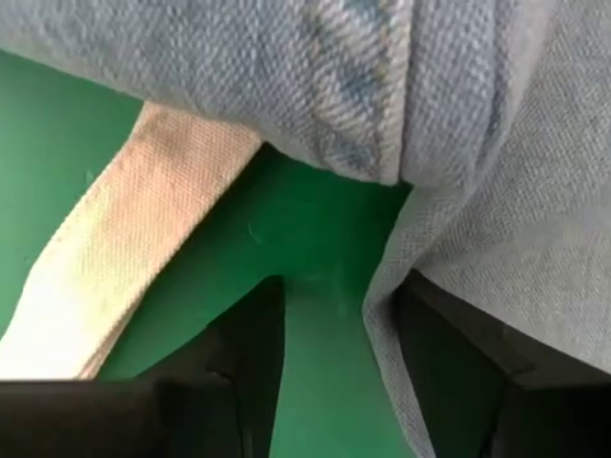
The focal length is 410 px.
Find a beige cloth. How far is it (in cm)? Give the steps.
Position in the image: (185, 154)
Edge pixels: (65, 219), (152, 280)
Size in the image = sqrt((152 - 65)^2 + (280 - 219)^2) = 106 px
Physical size ≈ 2.6 cm
Depth = focal length * physical size / size in the image = 410 * 2.6 / 106 = 10.1 cm
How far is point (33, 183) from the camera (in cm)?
9.9
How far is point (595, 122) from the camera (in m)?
0.086
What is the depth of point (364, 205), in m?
0.100
